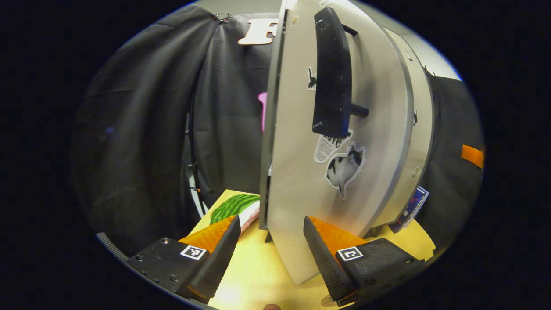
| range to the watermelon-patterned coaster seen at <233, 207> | 17 inches. |
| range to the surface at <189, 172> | 26 inches. |
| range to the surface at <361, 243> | 3 inches. |
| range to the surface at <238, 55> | 21 inches. |
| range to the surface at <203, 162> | 25 inches. |
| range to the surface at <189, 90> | 19 inches. |
